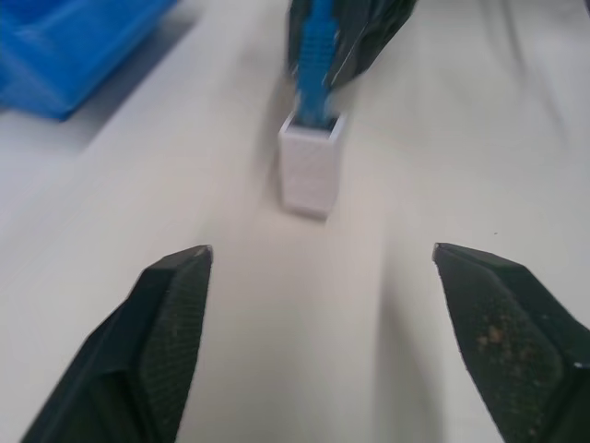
Input: Depth reading at the spot at pixel 312,20? Round it.
Output: 0.11 m
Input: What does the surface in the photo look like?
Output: It is a plain, smooth, whitish surface.
Input: Please determine whether the spot at pixel 326,413 is closer to the camera than the spot at pixel 169,73.
Output: yes
Input: how far the spot at pixel 62,106 from the white coupler @ 312,171
Round it.
Output: 0.13 m
Input: Quick sanity check: the white coupler @ 312,171 more than 0.33 m out from the camera?
Output: no
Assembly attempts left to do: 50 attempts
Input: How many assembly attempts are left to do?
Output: There are 50 attempts left to do.
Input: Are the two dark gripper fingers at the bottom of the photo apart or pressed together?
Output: The two fingers are apart.
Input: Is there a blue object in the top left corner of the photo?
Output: Yes, there is a blue object in the top left corner.
